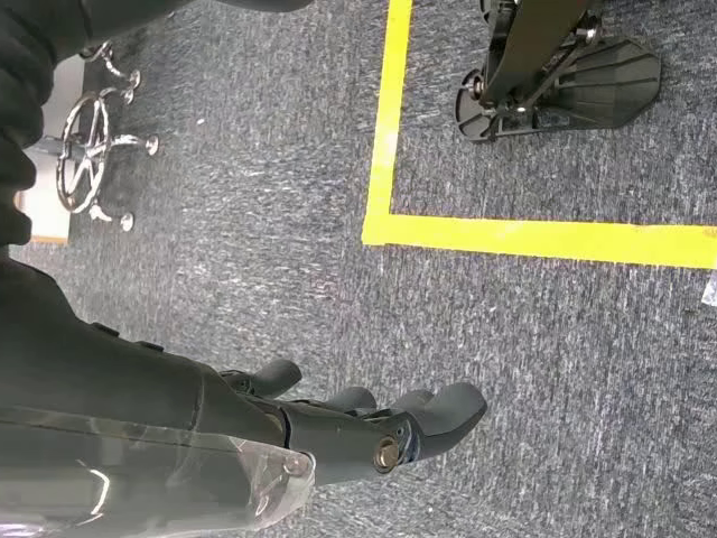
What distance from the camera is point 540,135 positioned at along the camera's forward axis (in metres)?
0.58

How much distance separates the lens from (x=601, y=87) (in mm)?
521

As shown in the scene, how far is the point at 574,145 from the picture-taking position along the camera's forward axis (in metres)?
0.55

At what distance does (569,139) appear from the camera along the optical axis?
55.6 centimetres
